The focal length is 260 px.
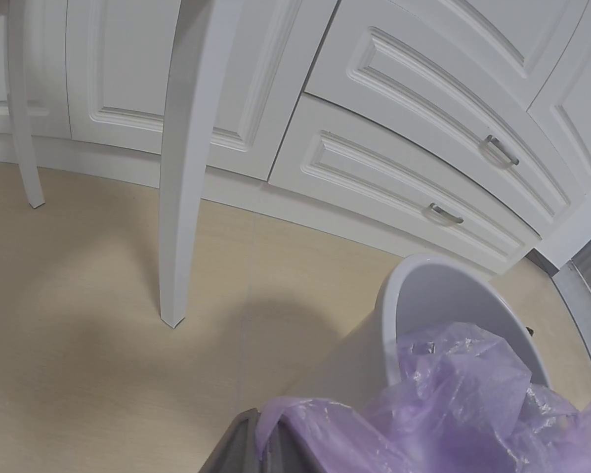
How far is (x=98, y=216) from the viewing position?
15.16 inches

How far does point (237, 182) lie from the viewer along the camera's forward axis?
503 millimetres

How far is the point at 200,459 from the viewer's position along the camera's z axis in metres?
0.20

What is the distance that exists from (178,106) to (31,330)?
0.34 m

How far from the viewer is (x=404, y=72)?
1.211ft

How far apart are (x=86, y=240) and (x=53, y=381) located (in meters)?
0.24

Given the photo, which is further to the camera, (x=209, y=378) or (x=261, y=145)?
(x=261, y=145)

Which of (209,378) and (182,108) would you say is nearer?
(182,108)

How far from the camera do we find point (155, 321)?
30.0 cm

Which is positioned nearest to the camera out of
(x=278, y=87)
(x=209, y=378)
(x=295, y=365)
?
(x=209, y=378)

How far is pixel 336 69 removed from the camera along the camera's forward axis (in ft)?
1.21

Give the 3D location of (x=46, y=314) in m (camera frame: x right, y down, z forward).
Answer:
(-0.331, 0.090, 0.233)

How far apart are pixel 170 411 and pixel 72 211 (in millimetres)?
397

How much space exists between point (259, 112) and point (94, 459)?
527 mm

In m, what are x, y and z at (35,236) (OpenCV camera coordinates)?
(-0.430, -0.020, 0.300)

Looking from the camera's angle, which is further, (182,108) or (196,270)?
(196,270)

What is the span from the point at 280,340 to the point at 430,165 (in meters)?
0.43

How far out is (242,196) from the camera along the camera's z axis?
52.6 cm

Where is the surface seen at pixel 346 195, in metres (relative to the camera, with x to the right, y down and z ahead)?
(0.103, -0.084, 0.529)

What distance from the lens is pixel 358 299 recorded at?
48.9 cm

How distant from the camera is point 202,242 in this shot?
0.44m

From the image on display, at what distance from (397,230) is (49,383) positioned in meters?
0.70

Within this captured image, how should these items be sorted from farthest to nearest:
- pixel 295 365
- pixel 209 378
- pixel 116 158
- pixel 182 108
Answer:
pixel 116 158 > pixel 295 365 > pixel 209 378 > pixel 182 108
